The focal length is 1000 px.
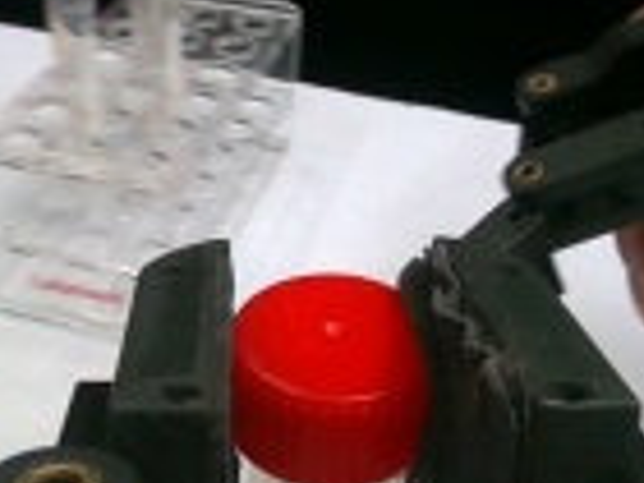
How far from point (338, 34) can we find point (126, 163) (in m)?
0.782

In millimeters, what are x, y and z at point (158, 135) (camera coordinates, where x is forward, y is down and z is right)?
(359, -38, -59)

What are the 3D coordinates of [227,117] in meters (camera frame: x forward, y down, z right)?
(0.377, -0.046, -0.036)

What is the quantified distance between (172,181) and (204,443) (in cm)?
27.1

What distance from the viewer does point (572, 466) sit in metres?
0.076

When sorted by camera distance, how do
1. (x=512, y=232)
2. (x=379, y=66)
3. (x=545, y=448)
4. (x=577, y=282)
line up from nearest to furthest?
(x=545, y=448) → (x=512, y=232) → (x=577, y=282) → (x=379, y=66)

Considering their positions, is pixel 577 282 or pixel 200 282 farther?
pixel 577 282

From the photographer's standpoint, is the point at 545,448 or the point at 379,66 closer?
the point at 545,448

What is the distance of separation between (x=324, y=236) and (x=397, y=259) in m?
0.033

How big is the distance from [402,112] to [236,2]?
118mm

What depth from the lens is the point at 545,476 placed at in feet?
0.248

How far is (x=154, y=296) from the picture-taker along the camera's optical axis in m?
0.093

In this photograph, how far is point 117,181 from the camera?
13.15 inches

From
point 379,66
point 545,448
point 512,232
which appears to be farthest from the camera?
point 379,66

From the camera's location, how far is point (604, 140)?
0.196 m

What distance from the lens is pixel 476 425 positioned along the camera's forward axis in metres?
0.084

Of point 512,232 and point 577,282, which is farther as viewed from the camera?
point 577,282

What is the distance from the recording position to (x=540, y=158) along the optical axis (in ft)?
0.652

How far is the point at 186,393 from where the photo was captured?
7.8 centimetres

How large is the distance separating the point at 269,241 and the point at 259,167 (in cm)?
5.5

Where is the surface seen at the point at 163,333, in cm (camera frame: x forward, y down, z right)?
(8.6, 0.8, -1.4)

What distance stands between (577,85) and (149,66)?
0.229 metres

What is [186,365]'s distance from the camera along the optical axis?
81 mm
